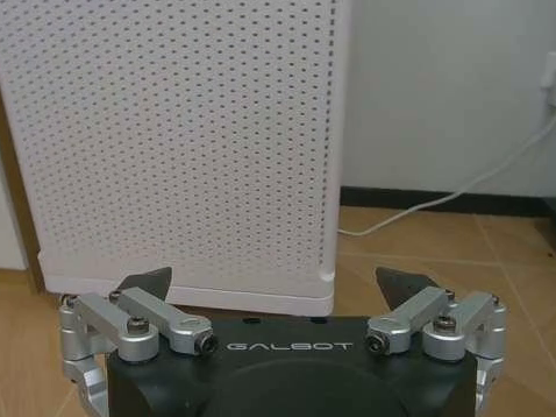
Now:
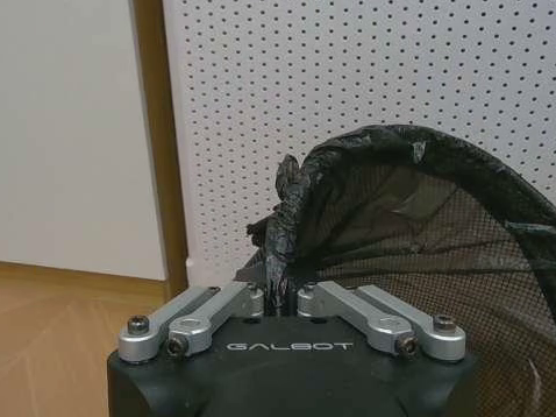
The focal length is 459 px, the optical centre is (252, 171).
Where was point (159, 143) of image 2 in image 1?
[4, 156]
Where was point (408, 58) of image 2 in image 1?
[176, 91]
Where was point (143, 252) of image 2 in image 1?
[1, 248]
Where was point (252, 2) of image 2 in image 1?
[51, 46]
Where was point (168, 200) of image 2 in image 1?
[17, 203]
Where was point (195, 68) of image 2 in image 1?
[15, 96]
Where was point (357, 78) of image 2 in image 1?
[140, 106]
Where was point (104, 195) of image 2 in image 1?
out of view
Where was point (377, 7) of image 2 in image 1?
[146, 51]
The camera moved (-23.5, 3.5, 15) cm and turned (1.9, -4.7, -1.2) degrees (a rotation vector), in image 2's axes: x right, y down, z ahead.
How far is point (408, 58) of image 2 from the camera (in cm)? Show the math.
Same point in image 1: (176, 91)
Lens distortion: small
Without the rotation = (176, 91) rotated by (-1.9, 4.7, 1.2) degrees = (216, 106)
Parallax in x = 216 - 408 = -192 px
Pixels from centre = 216 - 252 = -36 px
Depth = (focal length × move right - pixels from centre × move ahead) / parallax = (459 × (-23.5) - (-36) × 15) / (-192) = (-10786.5 - (-540)) / (-192) = -10246.5 / (-192) = 53.4 cm
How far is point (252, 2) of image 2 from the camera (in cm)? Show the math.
Same point in image 1: (51, 46)
Lens distortion: small
Without the rotation = (51, 46) rotated by (-1.9, 4.7, 1.2) degrees = (98, 62)
Parallax in x = 98 - 252 = -154 px
Pixels from centre = 98 - 252 = -154 px
Depth = (focal length × move right - pixels from centre × move ahead) / parallax = (459 × (-23.5) - (-154) × 15) / (-154) = (-10786.5 - (-2310)) / (-154) = -8476.5 / (-154) = 55.0 cm
